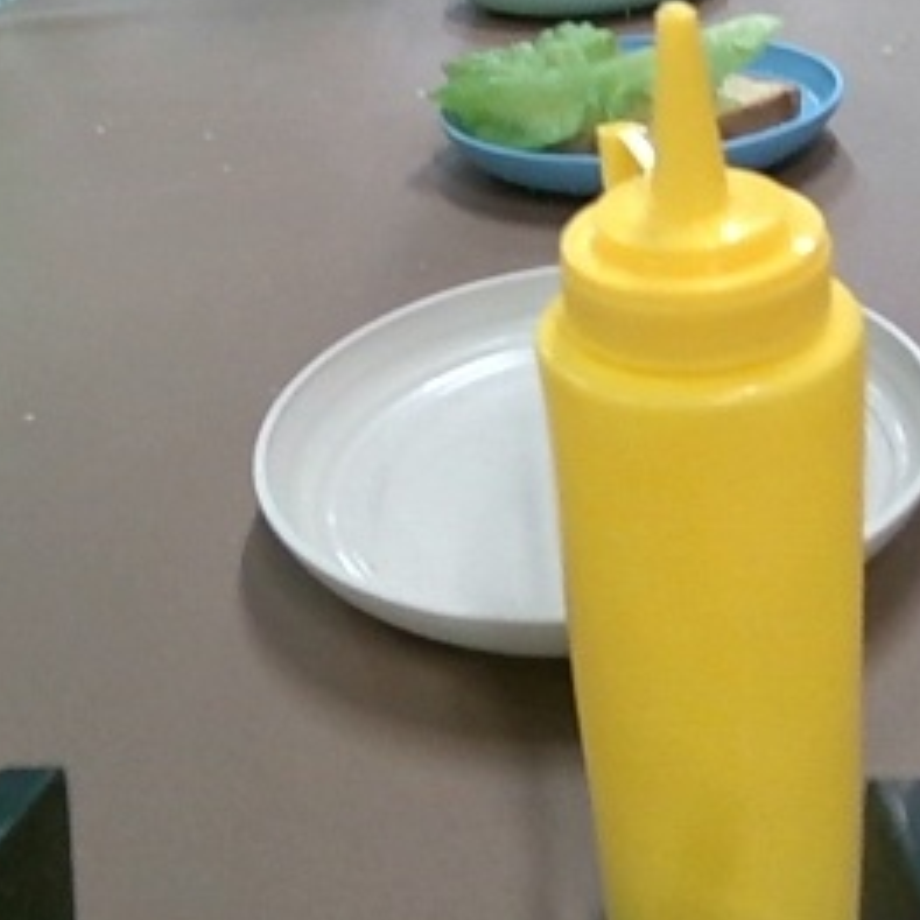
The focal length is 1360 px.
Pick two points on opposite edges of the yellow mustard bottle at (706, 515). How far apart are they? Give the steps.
Real size ≈ 4.4 cm
Edges: (561, 515), (862, 515)
Apparent size = 862 - 561 = 301 px
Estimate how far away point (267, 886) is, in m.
0.279
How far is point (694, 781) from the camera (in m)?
0.210
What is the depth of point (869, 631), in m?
0.334
